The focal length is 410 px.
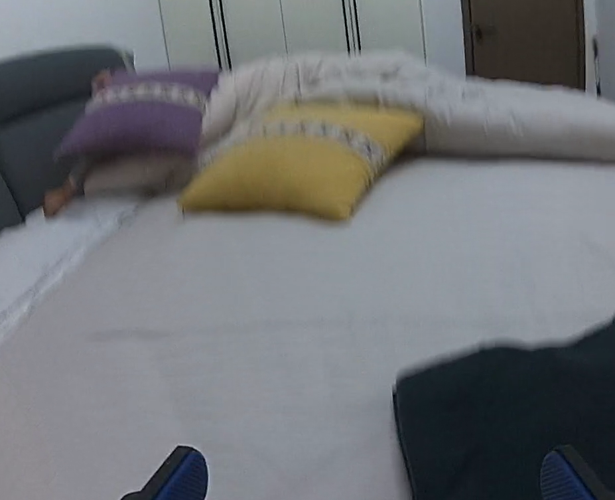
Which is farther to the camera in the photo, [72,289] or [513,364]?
[72,289]

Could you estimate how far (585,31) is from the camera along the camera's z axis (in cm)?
202.8

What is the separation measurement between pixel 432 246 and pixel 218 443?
381mm

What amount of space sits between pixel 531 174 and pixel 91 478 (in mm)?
903

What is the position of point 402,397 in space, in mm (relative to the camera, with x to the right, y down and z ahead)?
(73, 115, 296)

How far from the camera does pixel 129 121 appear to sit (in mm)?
983

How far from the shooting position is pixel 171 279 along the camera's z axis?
0.611m

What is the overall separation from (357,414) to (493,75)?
2.714 meters

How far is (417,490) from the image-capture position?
225mm

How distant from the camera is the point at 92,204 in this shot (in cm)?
106.3

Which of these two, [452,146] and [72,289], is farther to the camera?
[452,146]

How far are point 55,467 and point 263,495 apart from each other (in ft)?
0.767

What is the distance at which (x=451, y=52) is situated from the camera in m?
2.228

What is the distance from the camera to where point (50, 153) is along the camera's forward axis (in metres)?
1.201

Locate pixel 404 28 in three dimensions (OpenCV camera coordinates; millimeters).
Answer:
(484, -1284, 2024)

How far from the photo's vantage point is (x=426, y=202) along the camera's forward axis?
696 millimetres

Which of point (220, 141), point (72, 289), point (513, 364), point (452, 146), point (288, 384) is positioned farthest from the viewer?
point (220, 141)

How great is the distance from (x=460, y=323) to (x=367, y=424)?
15.4 centimetres

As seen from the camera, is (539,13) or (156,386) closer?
(156,386)

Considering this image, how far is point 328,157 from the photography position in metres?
0.749

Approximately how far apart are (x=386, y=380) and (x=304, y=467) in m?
0.109

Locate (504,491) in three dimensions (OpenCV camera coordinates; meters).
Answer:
(0.125, 0.153, 0.205)

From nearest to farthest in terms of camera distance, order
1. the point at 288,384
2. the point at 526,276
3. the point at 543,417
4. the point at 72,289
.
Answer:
1. the point at 543,417
2. the point at 288,384
3. the point at 526,276
4. the point at 72,289
